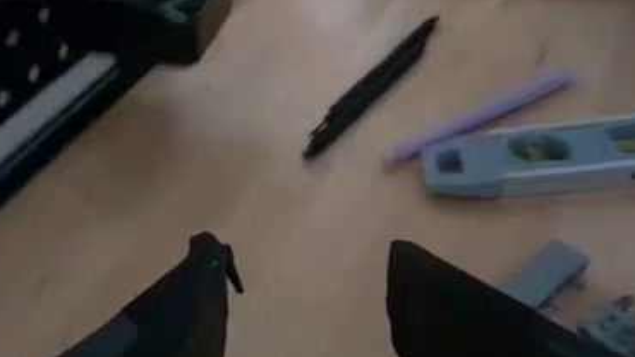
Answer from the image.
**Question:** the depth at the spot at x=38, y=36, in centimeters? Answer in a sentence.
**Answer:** The spot at x=38, y=36 appears at a camera distance of 40.0 centimeters.

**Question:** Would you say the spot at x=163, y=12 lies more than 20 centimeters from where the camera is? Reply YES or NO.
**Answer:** YES.

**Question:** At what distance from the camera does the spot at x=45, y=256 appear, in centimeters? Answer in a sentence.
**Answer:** The distance between the lens and the spot at x=45, y=256 is 33.9 centimeters.

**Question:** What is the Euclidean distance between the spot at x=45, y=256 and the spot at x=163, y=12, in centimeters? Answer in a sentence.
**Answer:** A string stretched from the spot at x=45, y=256 to the spot at x=163, y=12 would measure 17.2 centimeters.

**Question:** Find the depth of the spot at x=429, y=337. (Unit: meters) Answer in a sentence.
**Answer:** In camera coordinates, the spot at x=429, y=337 has a depth of 0.086 meters.

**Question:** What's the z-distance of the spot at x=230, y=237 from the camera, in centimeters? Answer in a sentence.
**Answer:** Relative to the camera, the spot at x=230, y=237 sits at a depth of 32.7 centimeters.

